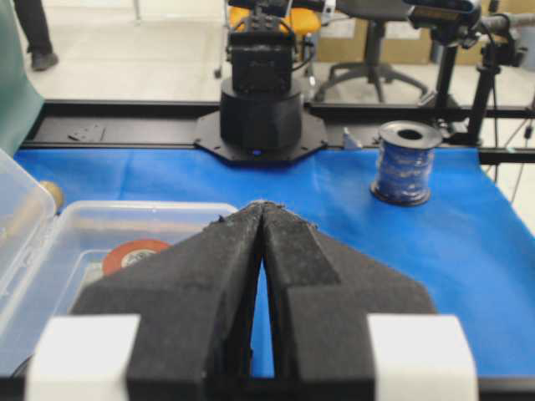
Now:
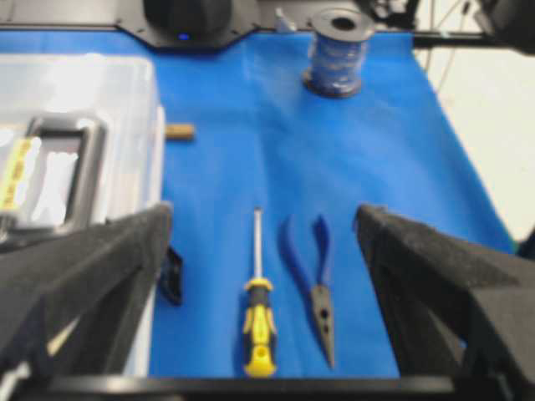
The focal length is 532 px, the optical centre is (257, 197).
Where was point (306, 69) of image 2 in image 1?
[374, 180]
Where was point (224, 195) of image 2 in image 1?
hidden
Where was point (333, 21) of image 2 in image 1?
[399, 132]
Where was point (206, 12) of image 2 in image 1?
[277, 131]
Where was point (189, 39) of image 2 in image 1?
[261, 154]
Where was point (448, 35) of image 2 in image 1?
[514, 150]
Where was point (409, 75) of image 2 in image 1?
[478, 187]
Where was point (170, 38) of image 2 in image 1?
[244, 153]
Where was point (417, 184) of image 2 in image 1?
[497, 286]
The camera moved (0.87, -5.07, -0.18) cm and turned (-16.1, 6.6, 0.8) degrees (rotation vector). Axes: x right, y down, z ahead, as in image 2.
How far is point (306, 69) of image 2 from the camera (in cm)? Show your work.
Same point in image 1: (374, 180)
Lens distortion: small
With the camera's turn undone = (374, 180) rotated by (16.1, -6.6, -0.8) degrees = (314, 25)
Shift in y = 25 − 69 = -44 px
Pixels from centre = 25 − 197 = -172 px
Depth = (focal length × move down − pixels from centre × move ahead) / shift = (532 × (-5.07) − (-172) × (-0.18)) / (-44) = (-2697.24 − 30.96) / (-44) = -2728.2 / (-44) = 62.0 cm
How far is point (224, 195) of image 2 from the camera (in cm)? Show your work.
Same point in image 1: hidden, so can't triangulate
Depth by eye ≈ 48.3 cm
